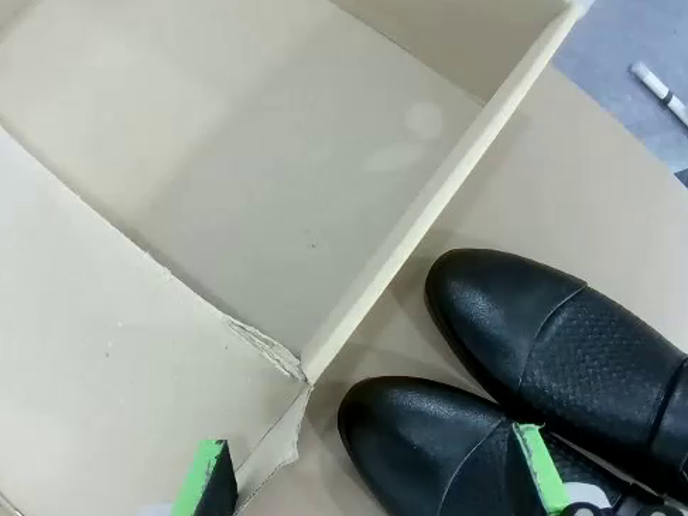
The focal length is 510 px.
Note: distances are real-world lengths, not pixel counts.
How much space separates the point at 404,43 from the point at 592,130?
14.8cm

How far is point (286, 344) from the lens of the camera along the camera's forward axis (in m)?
0.276

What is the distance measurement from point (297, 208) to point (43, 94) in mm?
191

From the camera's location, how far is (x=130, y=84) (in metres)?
0.297

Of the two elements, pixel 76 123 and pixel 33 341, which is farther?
pixel 76 123

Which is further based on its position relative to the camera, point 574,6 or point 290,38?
point 290,38

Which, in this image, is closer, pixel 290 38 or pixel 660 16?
pixel 290 38

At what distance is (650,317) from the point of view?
30.8 centimetres

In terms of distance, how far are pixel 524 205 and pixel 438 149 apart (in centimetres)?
6.6

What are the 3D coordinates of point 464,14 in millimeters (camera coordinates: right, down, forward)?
(67, -136, 259)

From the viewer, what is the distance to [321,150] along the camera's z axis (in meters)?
0.302

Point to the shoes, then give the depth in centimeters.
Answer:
(584, 356), 23.9 centimeters

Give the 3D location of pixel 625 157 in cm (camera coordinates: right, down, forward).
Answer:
(20.6, -7.5, 33.3)

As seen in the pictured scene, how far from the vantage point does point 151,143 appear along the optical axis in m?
0.290

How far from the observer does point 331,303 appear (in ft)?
0.932

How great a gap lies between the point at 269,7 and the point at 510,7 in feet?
0.547

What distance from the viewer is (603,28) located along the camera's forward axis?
4.882 feet

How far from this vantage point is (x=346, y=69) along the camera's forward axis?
1.035ft
